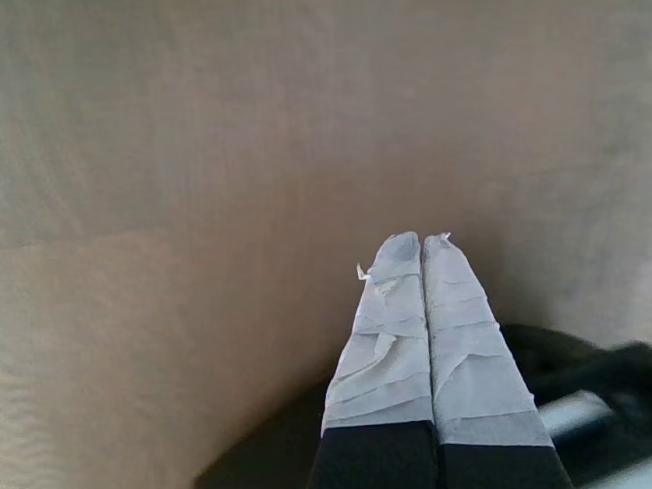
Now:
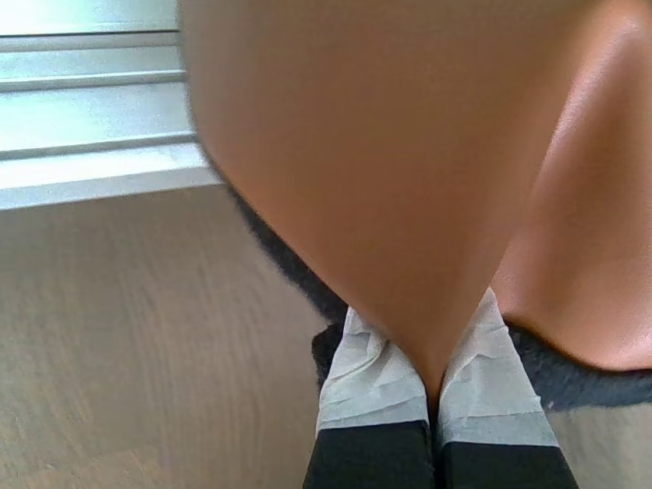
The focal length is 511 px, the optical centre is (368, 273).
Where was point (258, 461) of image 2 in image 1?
[289, 256]
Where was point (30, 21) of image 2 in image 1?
out of view
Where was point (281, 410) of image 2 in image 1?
[321, 201]
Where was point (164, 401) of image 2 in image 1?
[185, 172]
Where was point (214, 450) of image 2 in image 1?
[242, 238]
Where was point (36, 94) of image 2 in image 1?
out of view
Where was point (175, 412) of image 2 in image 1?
[199, 188]
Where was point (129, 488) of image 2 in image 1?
[142, 272]
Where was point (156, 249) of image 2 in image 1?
out of view
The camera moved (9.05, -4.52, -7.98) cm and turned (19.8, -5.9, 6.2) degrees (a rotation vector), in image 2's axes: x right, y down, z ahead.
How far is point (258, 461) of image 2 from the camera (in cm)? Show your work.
Same point in image 1: (289, 256)
Lens distortion: small
Corrected for the turn = (289, 256) rotated by (-19.8, 5.9, -6.2) degrees = (348, 443)
Parallax in x = 348 - 258 = 90 px
Pixels from centre = 348 - 368 = -20 px
Depth = (focal length * move right - pixels from centre * move ahead) / parallax = (511 * 9.05 - (-20) * (-7.98)) / 90 = (4624.55 - 159.6) / 90 = 4464.95 / 90 = 49.6 cm
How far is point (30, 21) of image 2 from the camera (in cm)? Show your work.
Same point in image 1: out of view, so can't triangulate
Depth by eye ≈ 32.2 cm
